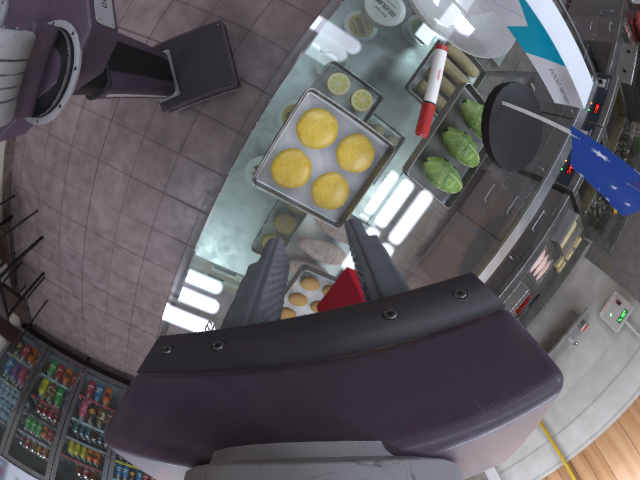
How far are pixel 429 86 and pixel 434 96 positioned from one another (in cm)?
1.5

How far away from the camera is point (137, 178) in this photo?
1436mm

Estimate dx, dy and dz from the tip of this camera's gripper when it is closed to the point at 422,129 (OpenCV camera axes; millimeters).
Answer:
(135, -146, 117)

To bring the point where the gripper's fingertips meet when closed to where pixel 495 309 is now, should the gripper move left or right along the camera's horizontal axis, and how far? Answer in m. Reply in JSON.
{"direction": "right", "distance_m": 0.047}

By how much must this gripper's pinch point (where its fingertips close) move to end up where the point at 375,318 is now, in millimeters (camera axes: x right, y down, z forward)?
(17, 18, -119)

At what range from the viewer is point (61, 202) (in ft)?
4.37

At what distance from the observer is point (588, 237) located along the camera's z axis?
1.23 meters

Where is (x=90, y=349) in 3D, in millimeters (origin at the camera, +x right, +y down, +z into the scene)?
(-2684, 1281, 2054)

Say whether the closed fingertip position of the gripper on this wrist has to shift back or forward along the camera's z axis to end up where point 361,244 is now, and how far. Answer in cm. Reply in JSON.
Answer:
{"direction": "back", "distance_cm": 5.0}

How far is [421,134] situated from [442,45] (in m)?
0.13

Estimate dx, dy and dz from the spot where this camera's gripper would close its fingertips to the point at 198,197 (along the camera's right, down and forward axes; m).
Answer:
(-0.799, -0.283, 1.411)

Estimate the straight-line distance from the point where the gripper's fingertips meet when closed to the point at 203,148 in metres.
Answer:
1.57

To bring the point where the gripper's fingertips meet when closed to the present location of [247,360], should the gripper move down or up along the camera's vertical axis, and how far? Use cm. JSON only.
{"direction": "down", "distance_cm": 2.9}

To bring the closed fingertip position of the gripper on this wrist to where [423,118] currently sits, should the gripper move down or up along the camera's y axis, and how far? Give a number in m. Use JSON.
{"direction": "up", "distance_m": 0.160}

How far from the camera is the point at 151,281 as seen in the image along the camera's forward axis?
5.956 ft

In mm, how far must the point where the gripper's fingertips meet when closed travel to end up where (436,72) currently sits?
278

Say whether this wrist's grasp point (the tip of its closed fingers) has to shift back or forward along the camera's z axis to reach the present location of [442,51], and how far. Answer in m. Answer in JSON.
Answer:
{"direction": "forward", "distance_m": 0.067}

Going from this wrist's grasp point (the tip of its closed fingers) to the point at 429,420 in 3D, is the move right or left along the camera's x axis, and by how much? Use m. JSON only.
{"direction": "right", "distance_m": 0.022}

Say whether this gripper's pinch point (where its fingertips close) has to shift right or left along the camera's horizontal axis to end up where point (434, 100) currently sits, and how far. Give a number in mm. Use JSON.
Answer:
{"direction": "right", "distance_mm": 150}
